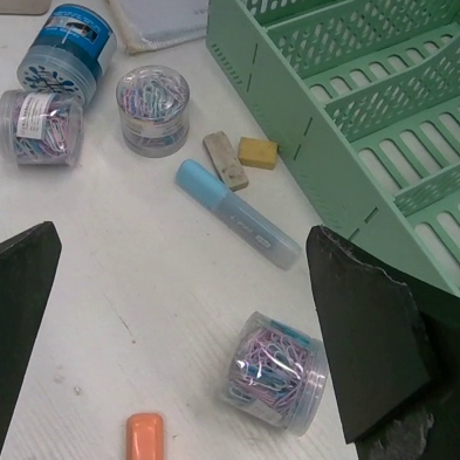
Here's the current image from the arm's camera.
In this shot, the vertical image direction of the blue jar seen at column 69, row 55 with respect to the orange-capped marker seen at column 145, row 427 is up.
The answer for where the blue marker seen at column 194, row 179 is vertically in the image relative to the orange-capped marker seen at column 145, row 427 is up.
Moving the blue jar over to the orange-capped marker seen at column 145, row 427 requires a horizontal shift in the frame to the right.
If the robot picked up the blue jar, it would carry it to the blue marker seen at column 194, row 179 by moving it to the right in the frame.
